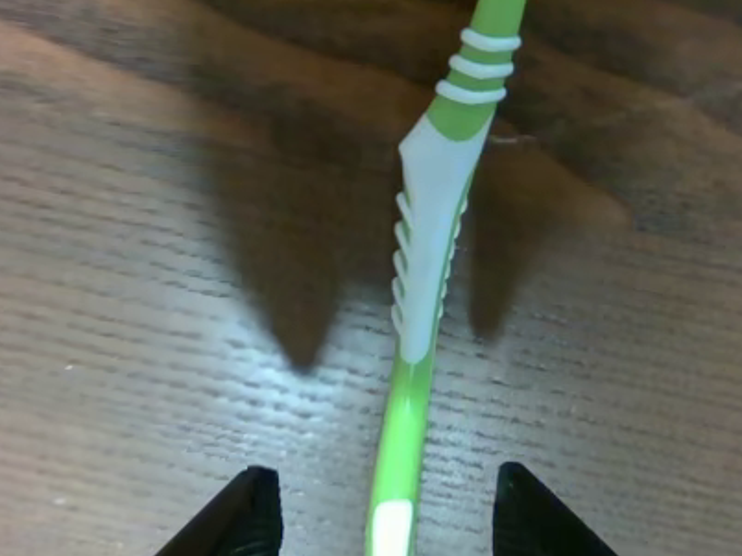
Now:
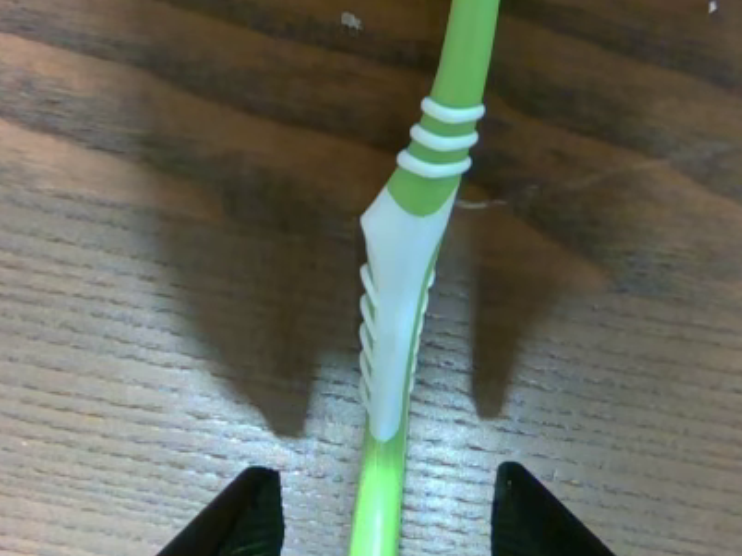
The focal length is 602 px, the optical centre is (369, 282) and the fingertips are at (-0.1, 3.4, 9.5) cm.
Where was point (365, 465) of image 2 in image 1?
[392, 396]
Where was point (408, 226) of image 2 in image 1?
[445, 151]
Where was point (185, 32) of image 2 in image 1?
out of view
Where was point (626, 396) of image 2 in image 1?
[643, 334]
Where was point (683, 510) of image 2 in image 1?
[694, 451]
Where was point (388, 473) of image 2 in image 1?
[414, 406]
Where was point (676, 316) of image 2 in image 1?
[694, 255]
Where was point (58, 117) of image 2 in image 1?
[115, 46]
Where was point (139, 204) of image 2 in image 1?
[188, 132]
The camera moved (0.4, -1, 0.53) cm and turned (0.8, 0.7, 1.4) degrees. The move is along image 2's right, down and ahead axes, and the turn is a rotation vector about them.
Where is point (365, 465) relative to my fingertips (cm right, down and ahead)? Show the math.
In image 1: (392, 396)
Lens distortion: small
Without the rotation = (392, 396) rotated by (-0.8, -0.7, -1.4) degrees = (388, 404)
Disparity in y = 404 - 465 = -61 px
Pixels from centre = 404 - 282 = 122 px
Depth = (focal length * move down - pixels from centre * move ahead) / disparity = (602 * (-1) - 122 * 0.53) / (-61) = (-602 - 64.66) / (-61) = -666.66 / (-61) = 10.9 cm
Right of the camera = (x - centre x) * depth / focal length = (365 - 369) * 10.9 / 602 = -0.1 cm
Down from the camera = (y - centre y) * depth / focal length = (465 - 282) * 10.9 / 602 = 3.3 cm
Offset = (right, down, depth) - fingertips = (-0.1, 3.3, 10.9) - (-0.1, 3.4, 9.5) = (0.0, -0.1, 1.4) cm
Between the fingers? maybe
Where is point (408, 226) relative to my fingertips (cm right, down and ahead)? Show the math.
In image 1: (445, 151)
Lens distortion: small
Without the rotation = (445, 151) rotated by (-0.8, -0.7, -1.4) degrees = (434, 158)
Disparity in y = 158 - 226 = -68 px
Pixels from centre = 158 - 282 = -124 px
Depth = (focal length * move down - pixels from centre * move ahead) / disparity = (602 * (-1) - (-124) * 0.53) / (-68) = (-602 - (-65.72)) / (-68) = -536.28 / (-68) = 7.9 cm
Right of the camera = (x - centre x) * depth / focal length = (408 - 369) * 7.9 / 602 = 0.5 cm
Down from the camera = (y - centre y) * depth / focal length = (226 - 282) * 7.9 / 602 = -0.7 cm
Offset = (right, down, depth) - fingertips = (0.5, -0.7, 7.9) - (-0.1, 3.4, 9.5) = (0.6, -4.1, -1.6) cm
Between the fingers? no
